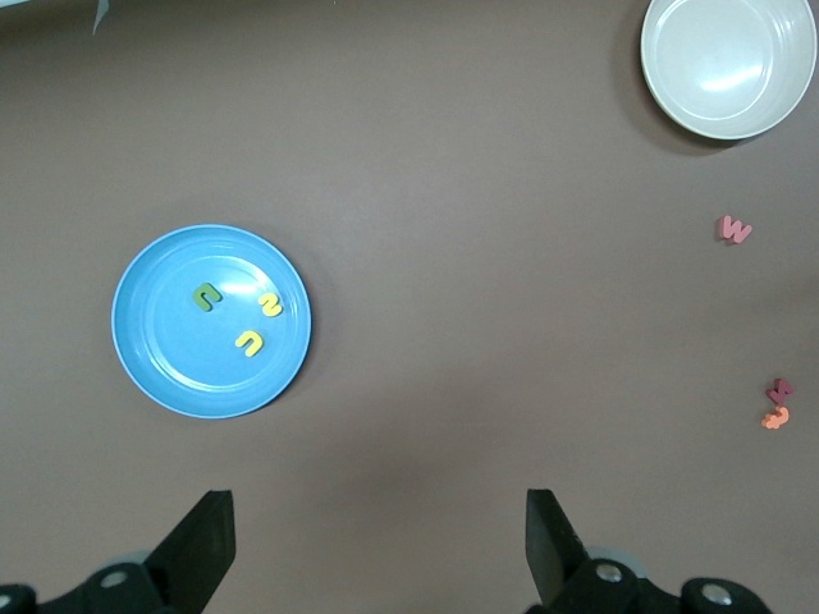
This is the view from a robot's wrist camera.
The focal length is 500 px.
I'd like to know the width of the blue plate at <211, 310>.

~19.6 cm

How far into the scene is the cream-white plate at <730, 64>, counting from the camera?

~54.9 cm

What's the distance to the blue plate at <211, 310> from the camera position?

~51.5 cm

